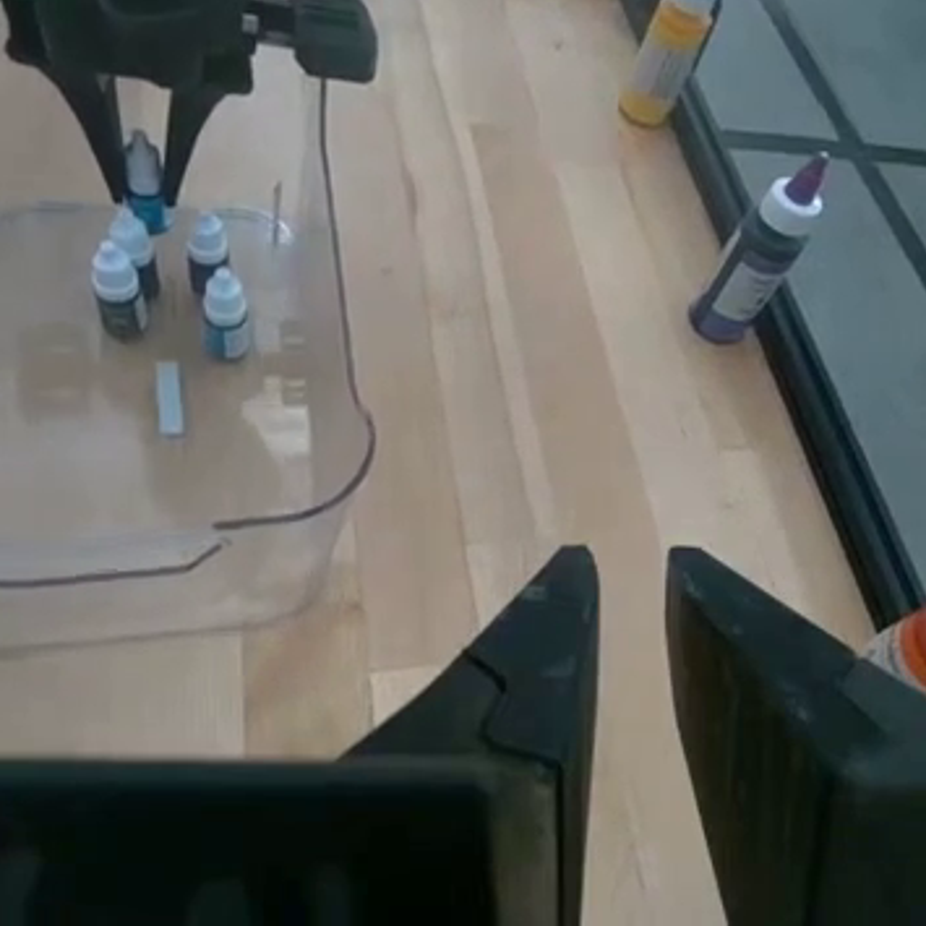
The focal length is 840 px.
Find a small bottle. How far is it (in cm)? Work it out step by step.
Location: (121, 301)
Opposite edges: (103, 241), (131, 341)
Size in pixels = sqrt((131 - 103)**2 + (341 - 241)**2) = 104 px
Actual size ~ 4.6 cm
Depth = focal length * actual size / size in pixels = 840 * 4.6 / 104 = 37.2 cm
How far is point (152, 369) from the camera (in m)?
0.382
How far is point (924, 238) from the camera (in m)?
2.067
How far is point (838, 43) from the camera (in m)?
2.493
